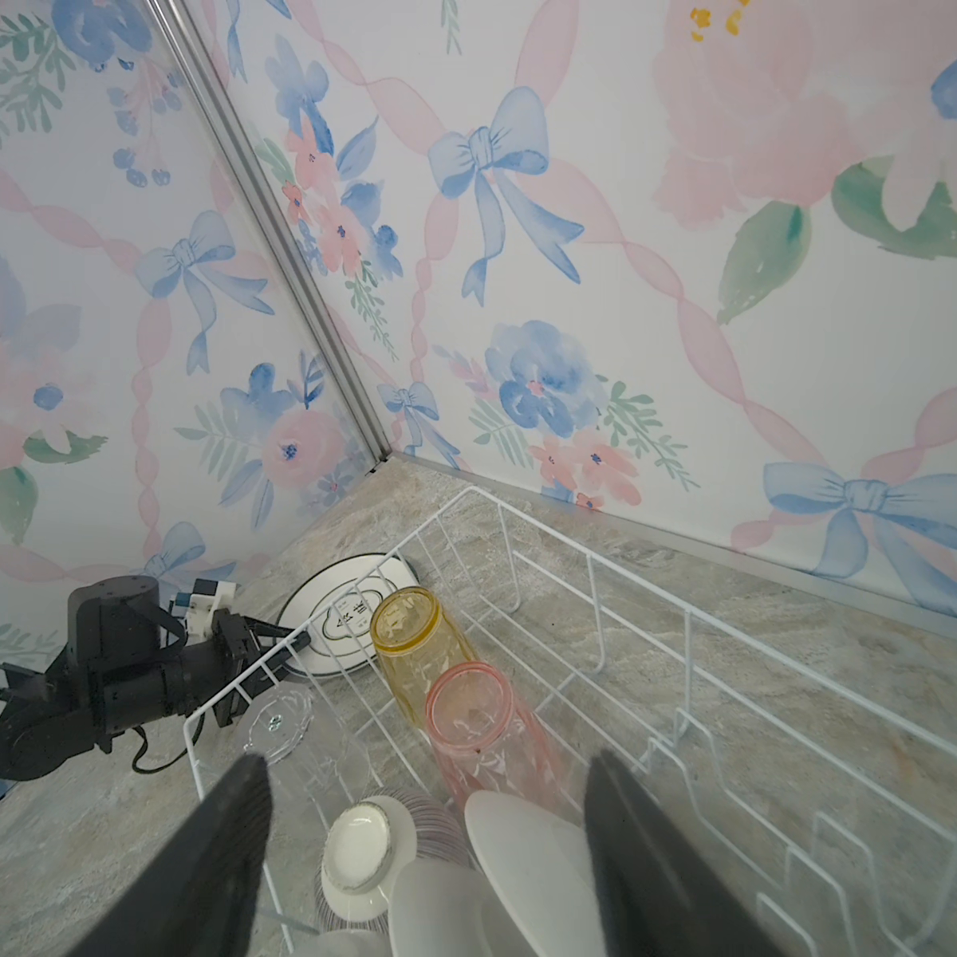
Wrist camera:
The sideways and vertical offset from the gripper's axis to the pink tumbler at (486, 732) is 0.040 m to the right and 0.201 m down.
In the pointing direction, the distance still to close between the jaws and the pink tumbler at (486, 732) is 0.175 m.
